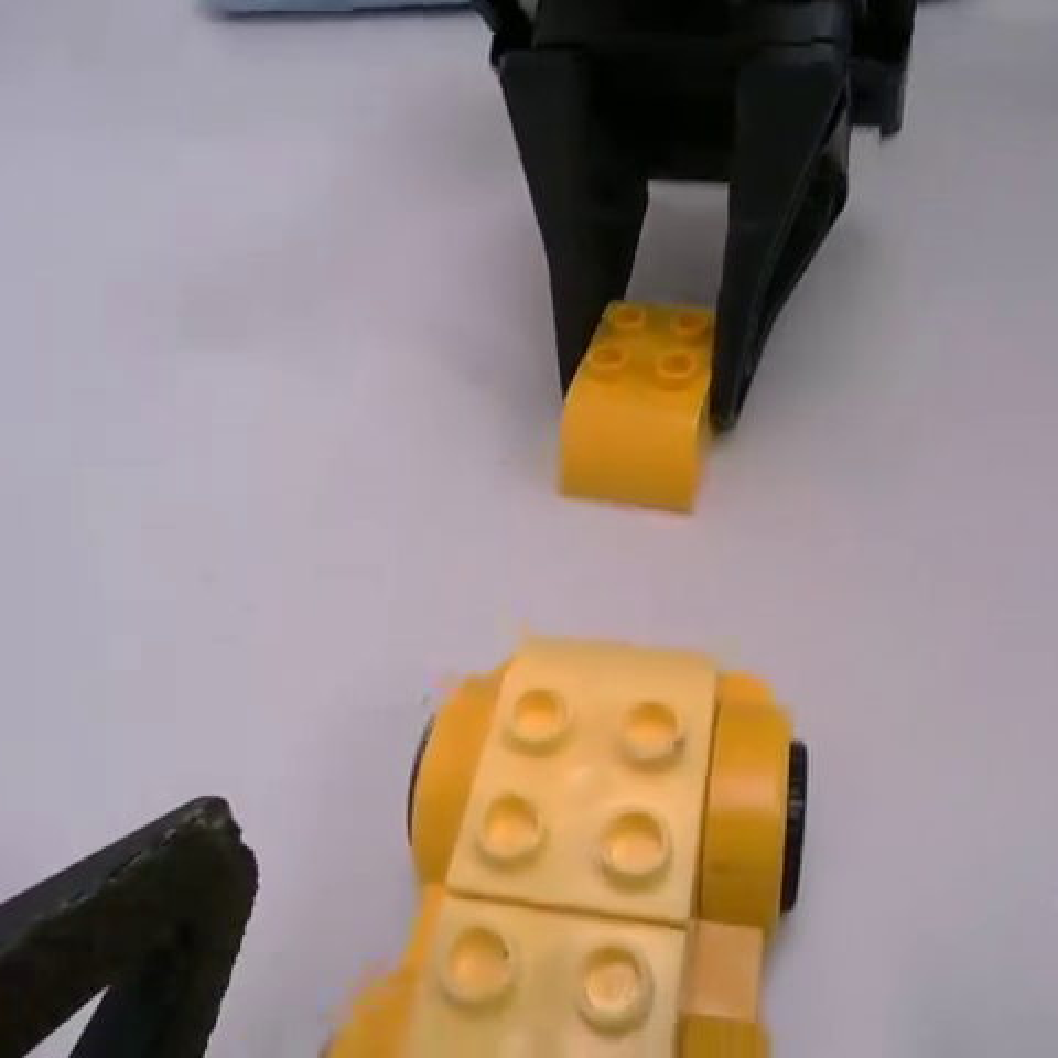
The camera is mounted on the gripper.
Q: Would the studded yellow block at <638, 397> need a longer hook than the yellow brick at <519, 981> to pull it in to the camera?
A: yes
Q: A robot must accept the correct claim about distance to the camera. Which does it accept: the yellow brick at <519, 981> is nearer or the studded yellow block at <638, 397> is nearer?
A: the yellow brick is nearer
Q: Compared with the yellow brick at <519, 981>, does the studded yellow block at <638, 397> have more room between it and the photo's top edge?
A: no
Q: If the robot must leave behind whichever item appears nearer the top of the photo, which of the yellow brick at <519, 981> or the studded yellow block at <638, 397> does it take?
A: the yellow brick
